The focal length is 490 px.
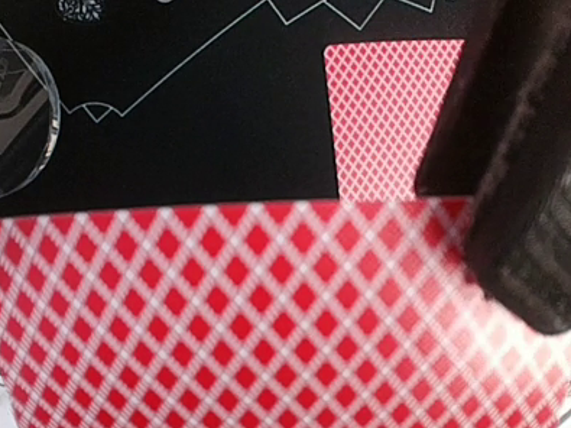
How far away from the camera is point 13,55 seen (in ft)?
0.487

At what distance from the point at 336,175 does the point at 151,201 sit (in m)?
0.067

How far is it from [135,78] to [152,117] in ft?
0.050

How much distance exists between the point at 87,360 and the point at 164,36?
5.40 inches

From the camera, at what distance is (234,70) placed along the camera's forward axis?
16.4 cm

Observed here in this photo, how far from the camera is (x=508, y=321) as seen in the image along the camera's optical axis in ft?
0.154

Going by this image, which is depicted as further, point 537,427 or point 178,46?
point 178,46

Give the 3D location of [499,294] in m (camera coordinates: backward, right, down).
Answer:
(-0.039, 0.019, 0.007)

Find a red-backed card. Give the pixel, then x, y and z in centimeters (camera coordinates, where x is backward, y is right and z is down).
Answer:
(271,402), at (-4.9, -0.2, 2.0)

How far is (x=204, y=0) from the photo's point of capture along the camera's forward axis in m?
0.158

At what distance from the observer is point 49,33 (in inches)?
6.07

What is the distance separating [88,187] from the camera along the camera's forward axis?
0.167 meters

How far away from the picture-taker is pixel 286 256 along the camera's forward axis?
0.045m

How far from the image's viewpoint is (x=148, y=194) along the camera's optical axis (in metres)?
0.170

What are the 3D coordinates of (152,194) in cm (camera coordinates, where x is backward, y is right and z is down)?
(-17.0, -4.7, -0.7)

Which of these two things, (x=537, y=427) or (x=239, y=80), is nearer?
(x=537, y=427)

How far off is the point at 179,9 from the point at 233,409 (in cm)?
14.6
